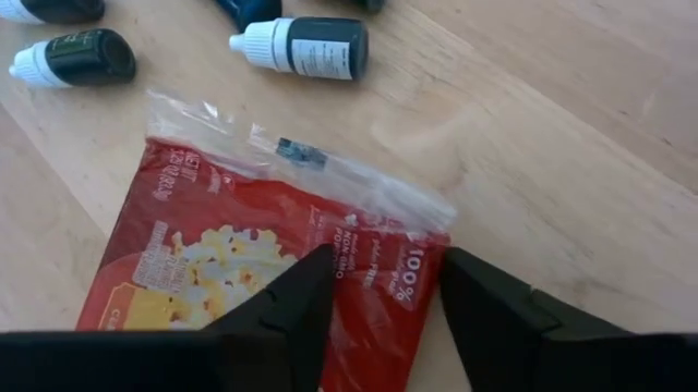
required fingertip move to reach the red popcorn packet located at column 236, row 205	4.2 cm to the left; 2.0 cm up; 0.5 cm back
